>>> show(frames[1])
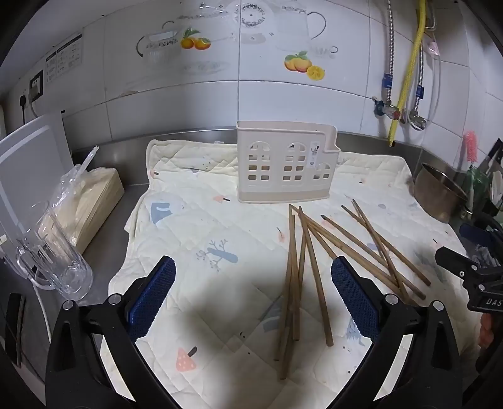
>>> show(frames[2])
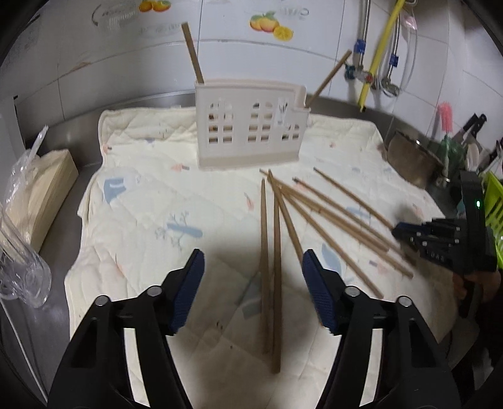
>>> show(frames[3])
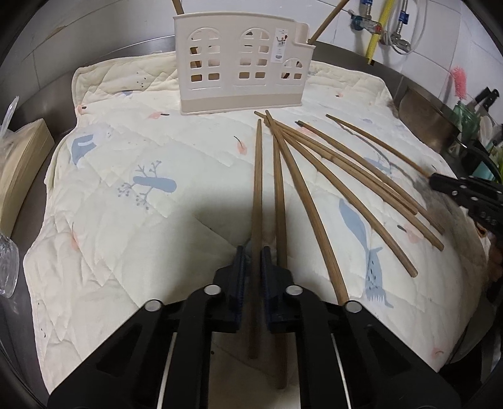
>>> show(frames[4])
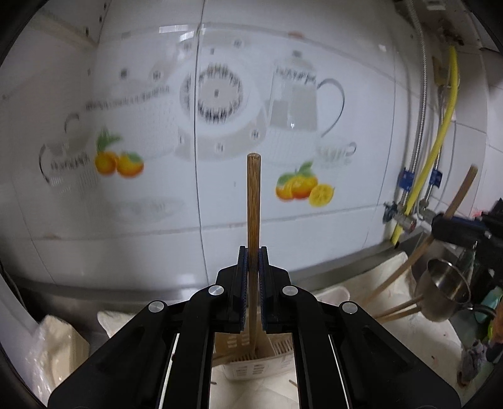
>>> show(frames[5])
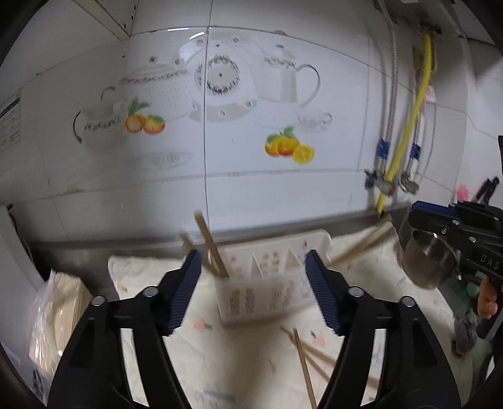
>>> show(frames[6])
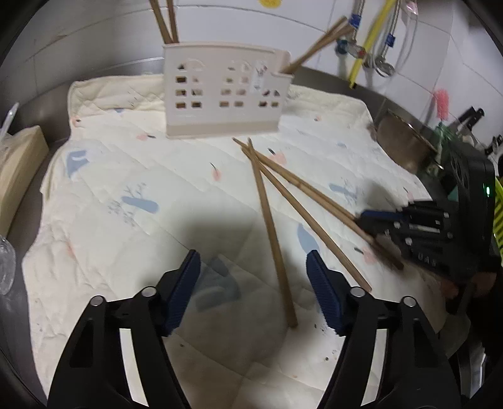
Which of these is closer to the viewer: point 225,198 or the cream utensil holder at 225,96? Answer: Point 225,198.
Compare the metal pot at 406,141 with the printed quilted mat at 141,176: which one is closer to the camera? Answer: The printed quilted mat.
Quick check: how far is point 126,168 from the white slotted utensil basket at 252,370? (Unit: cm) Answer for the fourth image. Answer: 29 centimetres.
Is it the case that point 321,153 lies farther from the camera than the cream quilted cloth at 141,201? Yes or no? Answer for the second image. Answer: Yes.
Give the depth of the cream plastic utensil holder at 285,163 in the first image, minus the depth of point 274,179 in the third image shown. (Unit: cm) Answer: 15 centimetres.
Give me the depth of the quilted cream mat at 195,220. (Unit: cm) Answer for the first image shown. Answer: 32 centimetres.
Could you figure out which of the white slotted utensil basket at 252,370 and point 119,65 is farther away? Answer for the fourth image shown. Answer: The white slotted utensil basket at 252,370.
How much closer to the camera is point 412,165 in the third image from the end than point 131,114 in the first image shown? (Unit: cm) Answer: 8 centimetres.
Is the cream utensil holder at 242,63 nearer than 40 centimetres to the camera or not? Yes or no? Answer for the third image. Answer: Yes.
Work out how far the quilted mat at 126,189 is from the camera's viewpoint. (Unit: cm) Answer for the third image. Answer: 15 centimetres.
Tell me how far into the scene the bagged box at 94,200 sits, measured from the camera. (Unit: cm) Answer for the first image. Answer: 28 centimetres.
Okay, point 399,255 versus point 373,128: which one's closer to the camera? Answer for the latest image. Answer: Point 399,255.
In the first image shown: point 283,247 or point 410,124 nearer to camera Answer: Point 283,247.
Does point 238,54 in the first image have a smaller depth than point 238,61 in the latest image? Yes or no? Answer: No.
